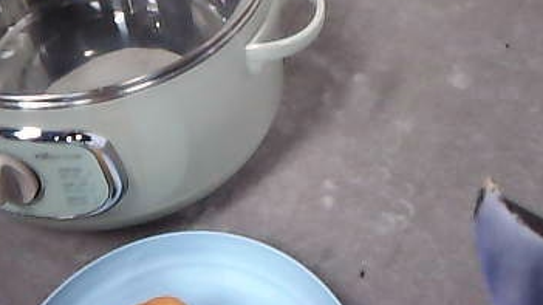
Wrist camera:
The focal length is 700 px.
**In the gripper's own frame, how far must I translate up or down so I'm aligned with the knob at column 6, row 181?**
12.5 centimetres down.

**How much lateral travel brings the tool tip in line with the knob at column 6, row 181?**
12.5 centimetres left.

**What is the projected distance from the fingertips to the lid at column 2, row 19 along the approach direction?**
35.6 centimetres.

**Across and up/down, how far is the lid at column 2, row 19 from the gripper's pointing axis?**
16.1 centimetres left / 7.1 centimetres down.

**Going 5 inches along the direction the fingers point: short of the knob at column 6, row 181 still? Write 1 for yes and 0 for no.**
1

